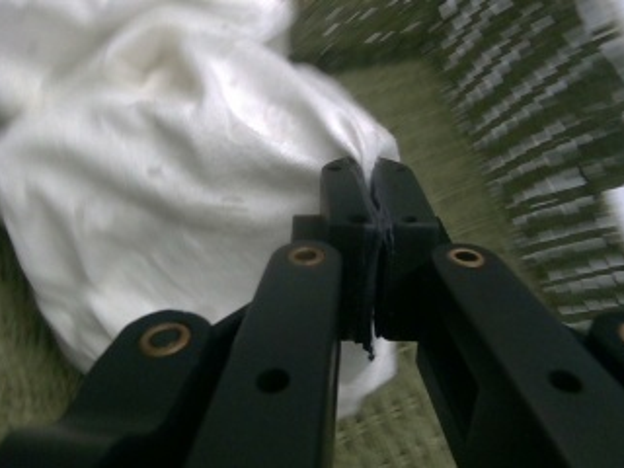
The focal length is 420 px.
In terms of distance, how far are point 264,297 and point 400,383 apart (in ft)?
0.544

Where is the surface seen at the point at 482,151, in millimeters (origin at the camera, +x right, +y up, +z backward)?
(108, 52, -261)

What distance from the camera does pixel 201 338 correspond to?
63 mm

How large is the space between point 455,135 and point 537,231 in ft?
0.250

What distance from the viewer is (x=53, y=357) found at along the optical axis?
178 millimetres

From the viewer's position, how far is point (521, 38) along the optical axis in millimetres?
223

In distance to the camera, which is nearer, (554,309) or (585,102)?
(585,102)

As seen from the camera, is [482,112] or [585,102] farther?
[482,112]

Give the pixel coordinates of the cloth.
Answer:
[174, 184]

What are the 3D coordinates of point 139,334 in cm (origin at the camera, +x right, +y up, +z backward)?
(-2.6, -1.5, -6.4)

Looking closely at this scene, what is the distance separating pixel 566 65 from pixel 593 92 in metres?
0.020

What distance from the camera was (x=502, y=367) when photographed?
0.055 m

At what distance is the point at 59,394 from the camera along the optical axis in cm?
17.6

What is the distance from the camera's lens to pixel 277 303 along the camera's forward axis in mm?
68

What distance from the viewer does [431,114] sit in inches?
10.27

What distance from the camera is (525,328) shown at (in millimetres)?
61

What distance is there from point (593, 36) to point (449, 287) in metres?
0.194

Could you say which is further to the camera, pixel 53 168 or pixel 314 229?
pixel 53 168
